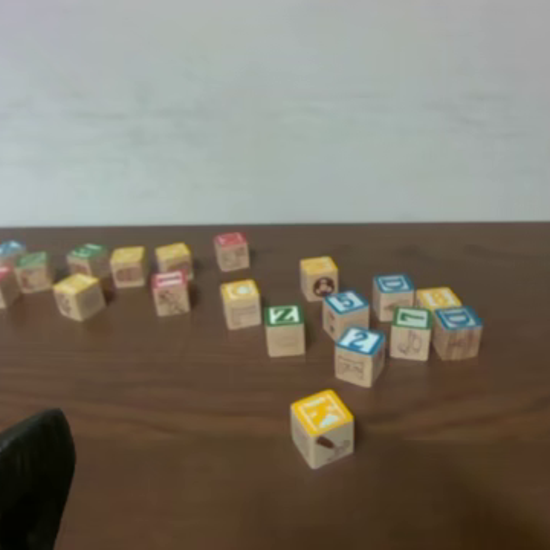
Prompt: The gripper needs to line up with the cube near <283, 315>; what side-to-side move does that take in inches? No need to be exact. Reply in plain English.
Response: The left/right displacement of the cube near <283, 315> relative to the tool tip is 1 inch to the left.

Prompt: Checking: how far is the cube near <283, 315> from my camera right now in inches? No need to be exact. Reply in plain English.
Response: Along the camera's viewing axis, the cube near <283, 315> is 16 inches out.

Prompt: How far should the end effector advance along its axis to be level with the block near <321, 413> in inches? No need to be exact. Reply in plain English.
Response: Projected onto the approach axis, the distance from the fingertips to the block near <321, 413> comes to 7 inches.

